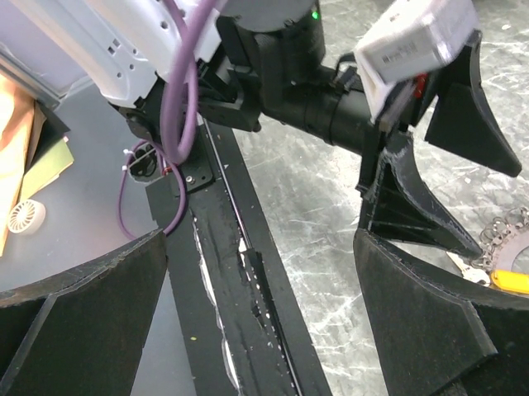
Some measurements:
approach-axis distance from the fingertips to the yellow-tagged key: 7 cm
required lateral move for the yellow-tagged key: Right
